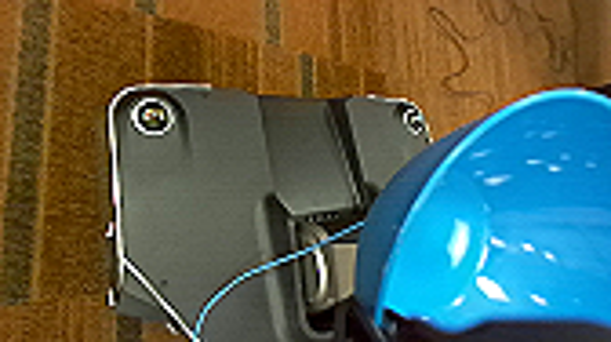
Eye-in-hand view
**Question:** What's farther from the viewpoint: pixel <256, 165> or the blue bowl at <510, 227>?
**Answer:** pixel <256, 165>

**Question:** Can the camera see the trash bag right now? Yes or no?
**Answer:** No

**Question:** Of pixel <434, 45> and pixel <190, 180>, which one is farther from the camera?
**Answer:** pixel <434, 45>

